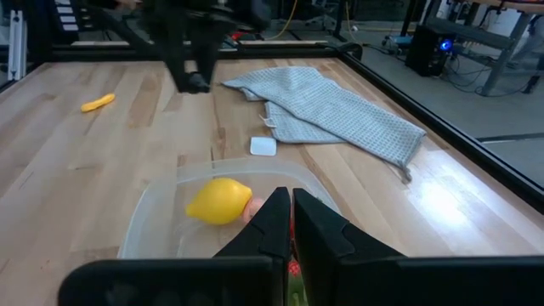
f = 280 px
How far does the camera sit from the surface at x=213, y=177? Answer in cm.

Around 33.5 cm.

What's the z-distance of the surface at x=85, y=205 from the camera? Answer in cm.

Maybe 29.1 cm.

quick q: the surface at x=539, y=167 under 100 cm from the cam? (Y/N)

N

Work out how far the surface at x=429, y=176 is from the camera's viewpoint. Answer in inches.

Around 14.2 in.

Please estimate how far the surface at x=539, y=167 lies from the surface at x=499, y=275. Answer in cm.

Approximately 271.1 cm.

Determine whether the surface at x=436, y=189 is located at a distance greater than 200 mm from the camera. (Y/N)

Y

